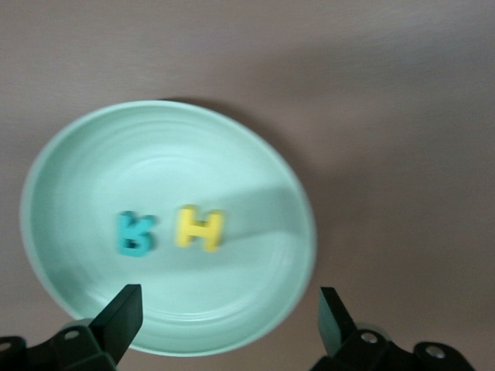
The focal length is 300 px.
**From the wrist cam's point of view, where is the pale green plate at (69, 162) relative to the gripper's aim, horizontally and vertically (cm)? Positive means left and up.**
[11, 8]

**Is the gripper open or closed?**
The gripper is open, with its two jaws apart.

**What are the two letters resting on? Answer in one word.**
Plate

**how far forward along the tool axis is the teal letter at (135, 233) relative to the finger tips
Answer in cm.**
6

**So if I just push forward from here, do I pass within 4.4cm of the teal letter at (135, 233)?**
No

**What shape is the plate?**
Round

